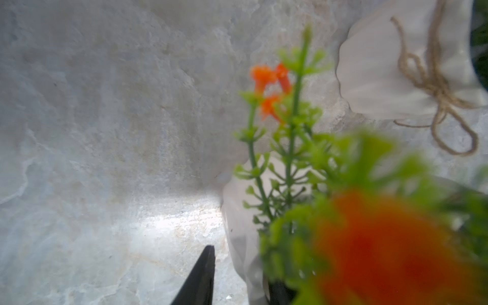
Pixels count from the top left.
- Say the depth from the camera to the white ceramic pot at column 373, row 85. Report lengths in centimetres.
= 12.9
